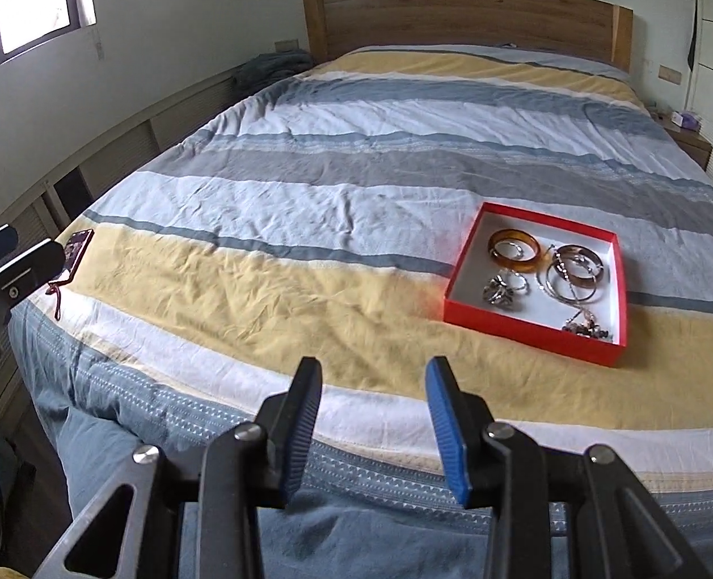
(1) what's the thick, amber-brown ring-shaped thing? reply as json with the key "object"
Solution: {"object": "bangle"}
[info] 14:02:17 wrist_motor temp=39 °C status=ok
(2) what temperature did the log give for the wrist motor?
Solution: the log gave 39 °C for the wrist motor.
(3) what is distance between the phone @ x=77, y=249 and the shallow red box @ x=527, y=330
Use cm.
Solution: approx. 83.2 centimetres
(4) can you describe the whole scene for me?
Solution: a black gripper is reaching over a bed with striped yellow, grey, white and blue bedding and a wooden headboard. a shallow red box with a white inside sits on the right, holding some bracelets and other jewelry. there's a phone near the left edge of the bed and a bit of a window at the top left.
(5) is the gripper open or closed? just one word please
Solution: open
